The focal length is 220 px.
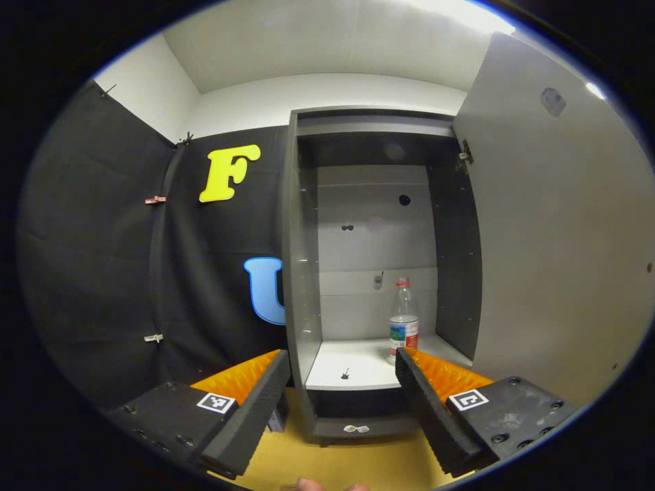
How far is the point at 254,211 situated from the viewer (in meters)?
0.842

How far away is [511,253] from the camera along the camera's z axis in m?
0.252

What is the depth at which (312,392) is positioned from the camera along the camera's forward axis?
35.0 centimetres

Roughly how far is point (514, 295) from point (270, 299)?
761 mm

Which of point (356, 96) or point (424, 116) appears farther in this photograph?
point (356, 96)

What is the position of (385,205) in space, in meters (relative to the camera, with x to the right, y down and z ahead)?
(0.177, -0.139, 0.639)

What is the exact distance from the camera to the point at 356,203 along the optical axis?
2.125 ft

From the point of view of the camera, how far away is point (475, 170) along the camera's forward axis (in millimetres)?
337

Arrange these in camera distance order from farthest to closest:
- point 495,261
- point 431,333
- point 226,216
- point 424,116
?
point 226,216 → point 431,333 → point 424,116 → point 495,261

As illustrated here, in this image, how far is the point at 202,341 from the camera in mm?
778

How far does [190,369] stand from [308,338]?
86.5 centimetres

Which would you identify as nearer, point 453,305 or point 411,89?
point 453,305

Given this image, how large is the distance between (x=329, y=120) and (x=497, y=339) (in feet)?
1.929

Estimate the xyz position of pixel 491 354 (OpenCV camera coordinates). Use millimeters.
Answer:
(293, 224, 263)

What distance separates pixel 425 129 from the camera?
1.253 ft

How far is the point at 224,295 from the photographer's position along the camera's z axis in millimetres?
797

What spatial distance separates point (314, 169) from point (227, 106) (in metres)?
1.018

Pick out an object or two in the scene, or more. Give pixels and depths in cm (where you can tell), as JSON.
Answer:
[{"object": "clear plastic bottle", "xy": [404, 322]}, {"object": "grey cabinet", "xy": [303, 286]}, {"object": "white shelf", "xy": [347, 365], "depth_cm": 42.9}]
